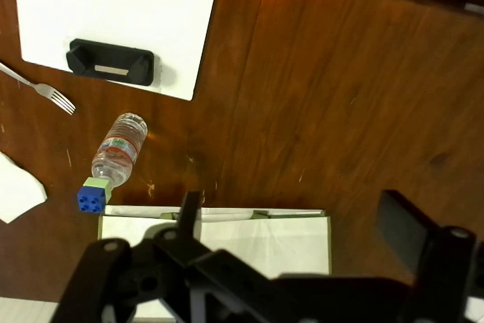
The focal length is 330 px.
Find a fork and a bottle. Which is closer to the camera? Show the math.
Fork: pixel (46, 91), depth ≈ 61.0 cm
Bottle: pixel (118, 151), depth ≈ 52.7 cm
Compare the depths: 52.7 < 61.0
Closer to the camera: bottle
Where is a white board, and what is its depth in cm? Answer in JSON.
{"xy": [160, 26], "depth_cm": 54.3}
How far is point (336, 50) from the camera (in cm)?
57.6
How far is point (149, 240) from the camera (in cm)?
11.5
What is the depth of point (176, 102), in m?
0.629
